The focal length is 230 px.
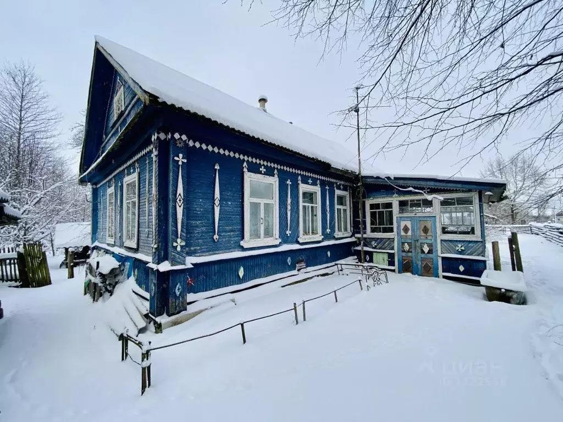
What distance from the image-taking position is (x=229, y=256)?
19.0ft

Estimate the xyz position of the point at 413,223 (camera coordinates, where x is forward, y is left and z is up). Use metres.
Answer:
(9.21, -5.27, -0.49)

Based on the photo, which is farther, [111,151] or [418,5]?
[111,151]

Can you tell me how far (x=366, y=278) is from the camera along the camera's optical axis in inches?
301

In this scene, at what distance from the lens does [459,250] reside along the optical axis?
27.2ft

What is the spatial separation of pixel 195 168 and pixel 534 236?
27.0 metres

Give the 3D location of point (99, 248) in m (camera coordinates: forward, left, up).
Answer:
(9.91, 7.81, -1.61)

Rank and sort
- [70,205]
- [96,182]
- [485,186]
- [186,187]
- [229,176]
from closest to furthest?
[186,187] → [229,176] → [485,186] → [96,182] → [70,205]

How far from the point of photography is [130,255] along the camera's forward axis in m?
6.29

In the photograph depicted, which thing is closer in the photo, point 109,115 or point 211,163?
point 211,163

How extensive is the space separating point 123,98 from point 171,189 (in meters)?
4.82

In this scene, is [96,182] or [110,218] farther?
[96,182]

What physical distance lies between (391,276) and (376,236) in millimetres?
1907

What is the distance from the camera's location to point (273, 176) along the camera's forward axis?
727 centimetres

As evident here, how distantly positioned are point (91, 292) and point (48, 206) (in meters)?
14.0

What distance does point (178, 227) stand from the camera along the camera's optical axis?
4.98m

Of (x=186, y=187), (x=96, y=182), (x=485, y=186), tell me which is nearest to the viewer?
(x=186, y=187)

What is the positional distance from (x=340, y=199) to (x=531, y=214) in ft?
24.1

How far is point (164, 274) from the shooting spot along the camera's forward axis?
188 inches

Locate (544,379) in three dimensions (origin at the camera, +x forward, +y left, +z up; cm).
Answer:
(302, -343, -220)

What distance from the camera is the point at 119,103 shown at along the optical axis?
7.70 meters

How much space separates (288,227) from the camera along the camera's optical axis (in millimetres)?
7648

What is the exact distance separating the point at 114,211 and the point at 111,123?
344cm
